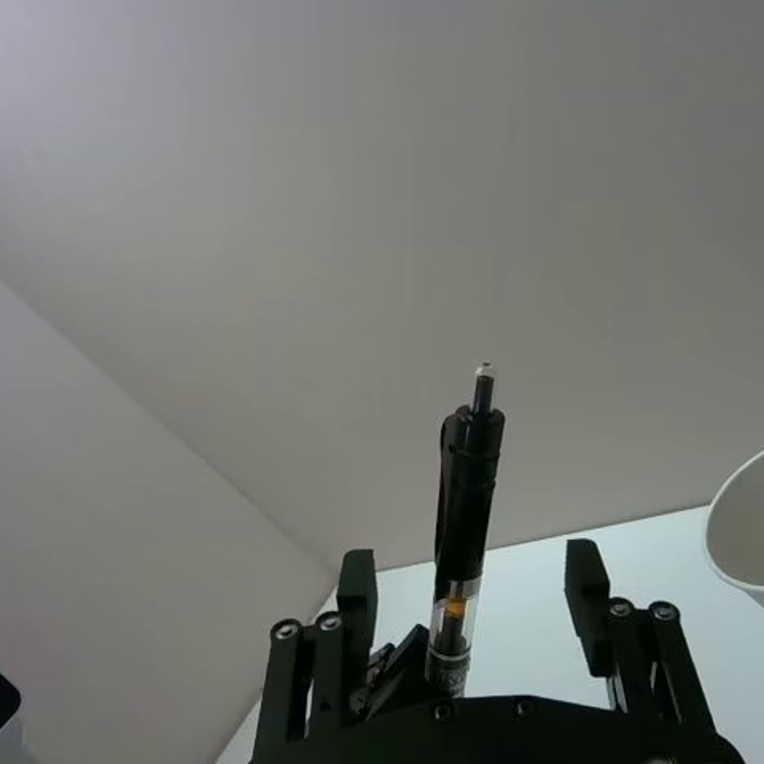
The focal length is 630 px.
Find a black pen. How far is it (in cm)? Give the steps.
Location: (471, 430)
Edge pixels: (437, 524), (486, 532)
Apparent span = sqrt((486 - 437)^2 + (532 - 524)^2) = 50 px
Real span: about 1.2 cm
Depth = focal length * real span / apparent span = 630 * 1.2 / 50 = 15.1 cm
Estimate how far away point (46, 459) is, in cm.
69.6
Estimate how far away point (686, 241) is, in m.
0.344
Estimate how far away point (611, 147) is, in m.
0.325
